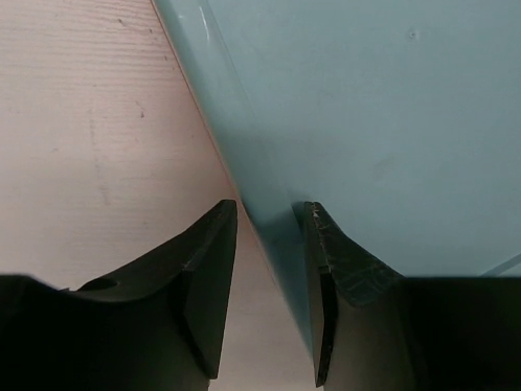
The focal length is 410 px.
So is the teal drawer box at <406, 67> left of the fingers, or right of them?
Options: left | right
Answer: right
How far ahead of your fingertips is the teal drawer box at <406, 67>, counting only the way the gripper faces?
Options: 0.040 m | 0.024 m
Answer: 0.040 m
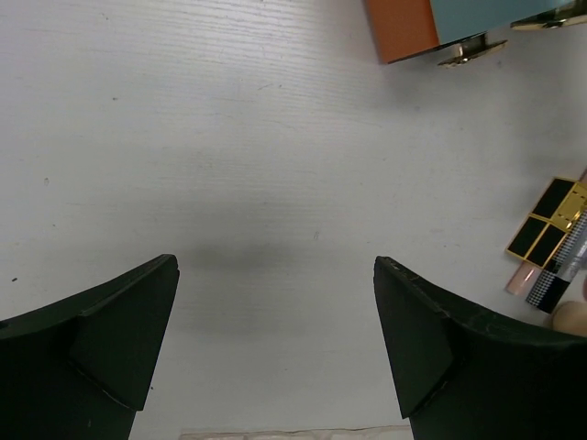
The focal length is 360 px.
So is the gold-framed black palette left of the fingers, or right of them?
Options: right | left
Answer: right
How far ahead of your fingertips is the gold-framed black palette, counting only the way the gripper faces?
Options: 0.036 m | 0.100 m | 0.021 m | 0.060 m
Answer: 0.100 m
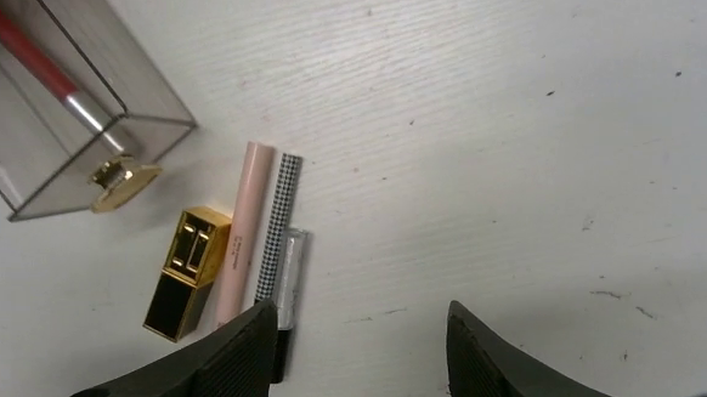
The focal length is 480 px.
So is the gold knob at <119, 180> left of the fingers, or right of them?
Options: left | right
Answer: left
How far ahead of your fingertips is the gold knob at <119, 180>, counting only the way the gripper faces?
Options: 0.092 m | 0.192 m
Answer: 0.092 m
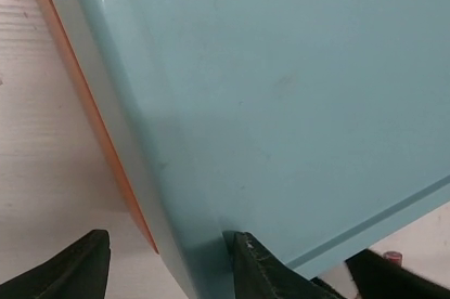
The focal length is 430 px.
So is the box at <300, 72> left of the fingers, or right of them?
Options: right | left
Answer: right
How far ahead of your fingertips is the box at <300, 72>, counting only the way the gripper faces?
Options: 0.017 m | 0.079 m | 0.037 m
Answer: 0.037 m
